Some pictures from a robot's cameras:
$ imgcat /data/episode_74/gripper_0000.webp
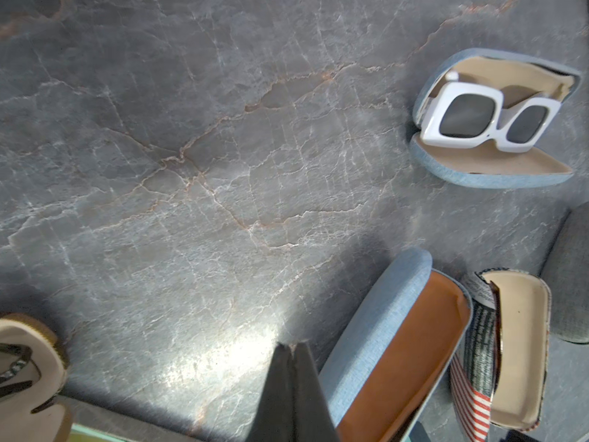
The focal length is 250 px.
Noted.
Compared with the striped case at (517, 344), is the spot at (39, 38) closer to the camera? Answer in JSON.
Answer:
{"result": true}
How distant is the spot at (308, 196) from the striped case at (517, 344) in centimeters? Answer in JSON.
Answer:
{"result_cm": 25.7}
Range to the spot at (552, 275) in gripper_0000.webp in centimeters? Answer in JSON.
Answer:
{"result_cm": 30.3}
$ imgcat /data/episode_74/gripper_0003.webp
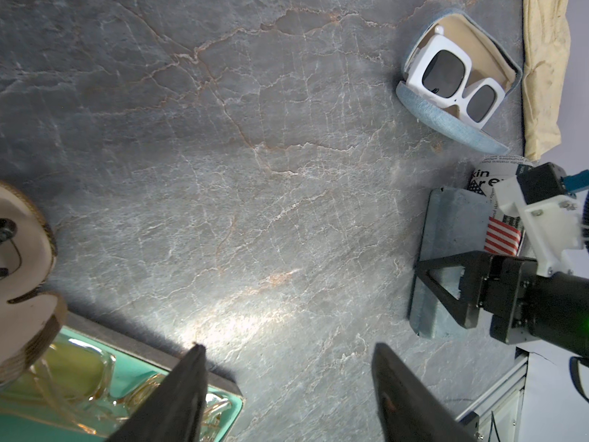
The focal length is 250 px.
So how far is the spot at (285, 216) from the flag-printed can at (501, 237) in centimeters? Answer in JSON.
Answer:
{"result_cm": 26.2}
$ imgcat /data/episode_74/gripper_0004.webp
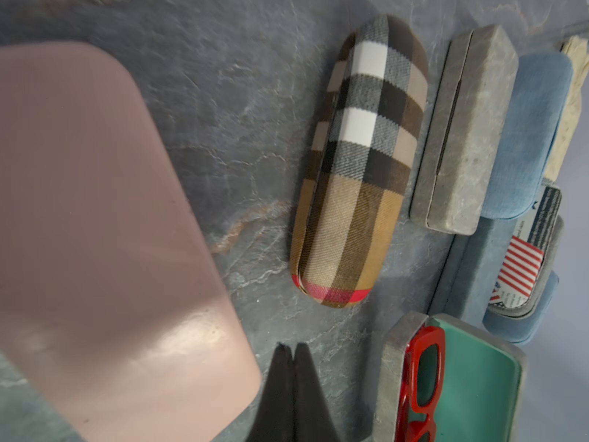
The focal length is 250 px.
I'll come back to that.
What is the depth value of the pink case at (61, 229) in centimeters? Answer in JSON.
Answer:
{"result_cm": 7.4}
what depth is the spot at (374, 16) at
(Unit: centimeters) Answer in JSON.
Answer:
{"result_cm": 17.0}
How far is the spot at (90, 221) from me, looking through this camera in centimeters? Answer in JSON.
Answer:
{"result_cm": 7.8}
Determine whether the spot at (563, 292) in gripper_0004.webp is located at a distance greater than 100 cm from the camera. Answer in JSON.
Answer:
{"result": false}
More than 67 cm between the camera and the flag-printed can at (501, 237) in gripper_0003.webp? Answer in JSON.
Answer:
{"result": false}
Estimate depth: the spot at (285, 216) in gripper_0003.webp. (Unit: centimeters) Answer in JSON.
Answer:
{"result_cm": 20.7}
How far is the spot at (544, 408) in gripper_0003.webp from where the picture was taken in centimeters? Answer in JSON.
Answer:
{"result_cm": 56.7}
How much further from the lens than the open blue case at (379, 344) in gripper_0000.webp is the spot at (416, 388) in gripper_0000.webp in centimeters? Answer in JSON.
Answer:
{"result_cm": 3.0}
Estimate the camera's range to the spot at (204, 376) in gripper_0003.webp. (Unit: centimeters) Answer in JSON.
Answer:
{"result_cm": 9.1}
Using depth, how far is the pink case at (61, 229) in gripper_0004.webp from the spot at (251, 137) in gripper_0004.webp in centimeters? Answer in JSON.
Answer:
{"result_cm": 9.1}
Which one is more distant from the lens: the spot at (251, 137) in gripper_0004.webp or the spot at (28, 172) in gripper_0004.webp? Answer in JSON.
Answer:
{"result": "spot at (251, 137) in gripper_0004.webp"}
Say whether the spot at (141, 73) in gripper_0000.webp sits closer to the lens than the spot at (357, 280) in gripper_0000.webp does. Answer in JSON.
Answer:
{"result": true}
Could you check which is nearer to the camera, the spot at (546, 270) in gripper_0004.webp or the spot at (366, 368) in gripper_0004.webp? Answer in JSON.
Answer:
{"result": "spot at (366, 368) in gripper_0004.webp"}
